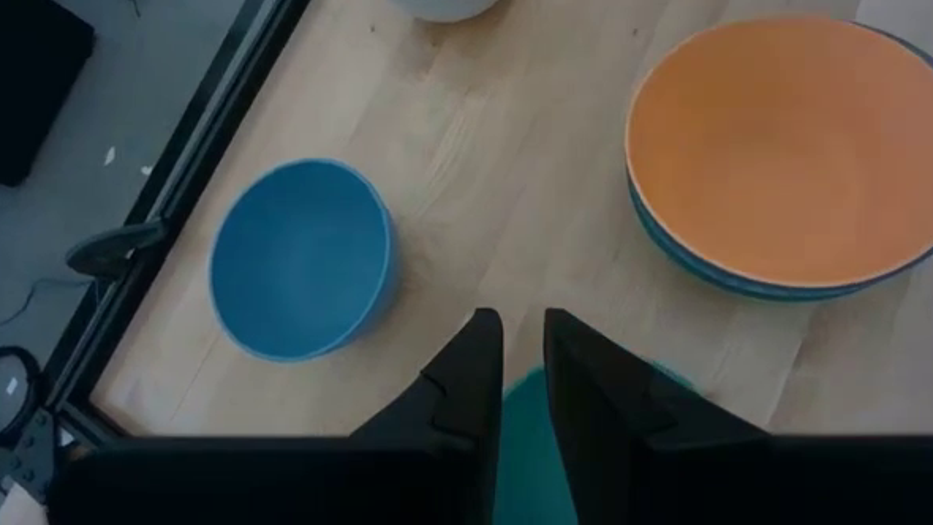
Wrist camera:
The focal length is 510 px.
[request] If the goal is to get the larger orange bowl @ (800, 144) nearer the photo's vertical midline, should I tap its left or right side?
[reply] Right
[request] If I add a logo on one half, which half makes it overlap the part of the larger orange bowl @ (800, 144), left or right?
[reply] Right
